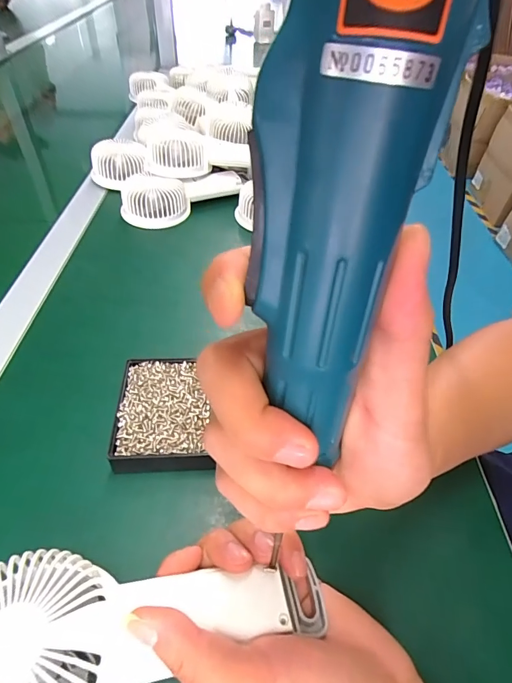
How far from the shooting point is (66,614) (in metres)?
0.169

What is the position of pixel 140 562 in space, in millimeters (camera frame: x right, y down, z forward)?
(-75, 143, 245)

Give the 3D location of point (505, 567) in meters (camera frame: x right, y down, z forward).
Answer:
(0.161, 0.146, 0.245)

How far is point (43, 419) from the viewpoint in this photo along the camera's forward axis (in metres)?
0.312

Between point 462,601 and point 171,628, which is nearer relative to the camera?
point 171,628

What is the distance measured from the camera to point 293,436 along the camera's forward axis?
0.120 meters

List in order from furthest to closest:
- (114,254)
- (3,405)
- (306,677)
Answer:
1. (114,254)
2. (3,405)
3. (306,677)

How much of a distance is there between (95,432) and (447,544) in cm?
27.1

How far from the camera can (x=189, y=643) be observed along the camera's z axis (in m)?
0.158

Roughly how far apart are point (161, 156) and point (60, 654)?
1.623 feet

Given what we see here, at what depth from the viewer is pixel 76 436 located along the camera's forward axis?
0.304m

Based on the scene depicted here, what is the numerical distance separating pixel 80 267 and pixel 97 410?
19.3 cm

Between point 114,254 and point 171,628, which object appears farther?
point 114,254

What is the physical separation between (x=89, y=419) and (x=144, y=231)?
26.5 cm

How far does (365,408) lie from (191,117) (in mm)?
628

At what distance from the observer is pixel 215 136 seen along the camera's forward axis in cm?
56.8

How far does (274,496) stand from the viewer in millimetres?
127

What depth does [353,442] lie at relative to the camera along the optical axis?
0.138m

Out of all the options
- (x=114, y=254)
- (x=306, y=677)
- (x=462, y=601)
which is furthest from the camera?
(x=114, y=254)

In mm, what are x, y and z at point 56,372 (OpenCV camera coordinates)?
(-179, 28, 339)

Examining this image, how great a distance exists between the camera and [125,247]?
456 mm

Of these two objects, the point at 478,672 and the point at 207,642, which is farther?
the point at 478,672

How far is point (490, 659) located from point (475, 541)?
0.062 m
